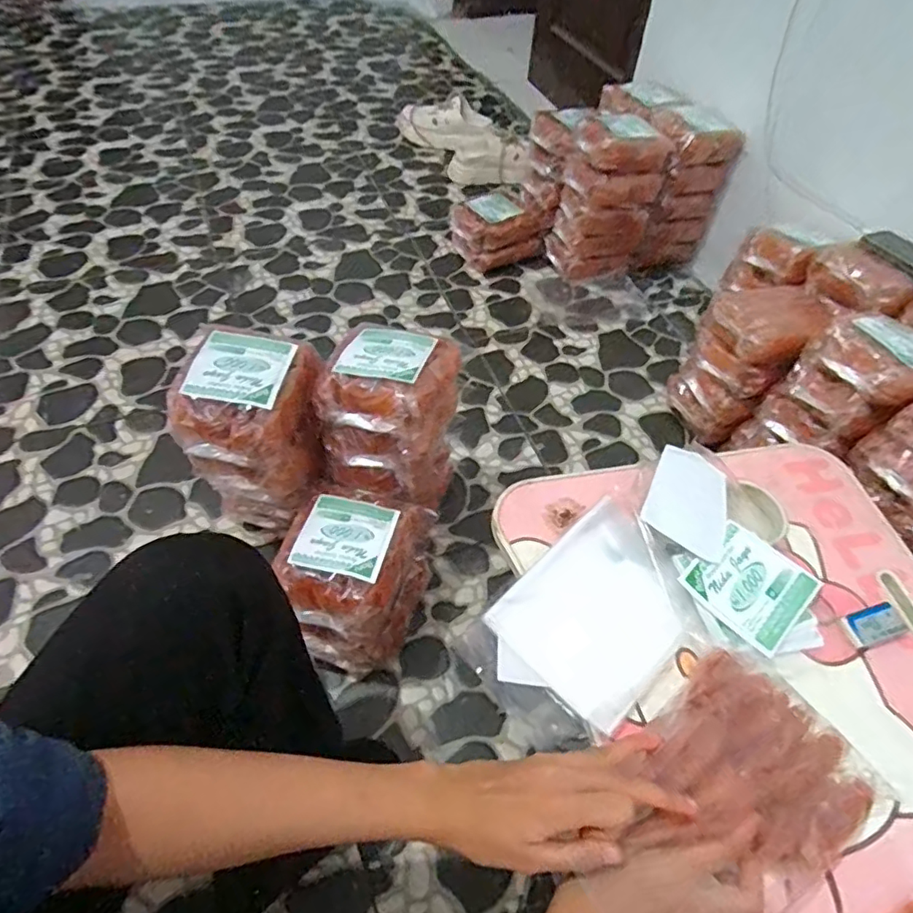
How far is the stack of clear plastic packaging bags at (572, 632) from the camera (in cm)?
50.2
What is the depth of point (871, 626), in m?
0.495
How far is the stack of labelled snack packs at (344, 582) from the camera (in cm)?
67.8
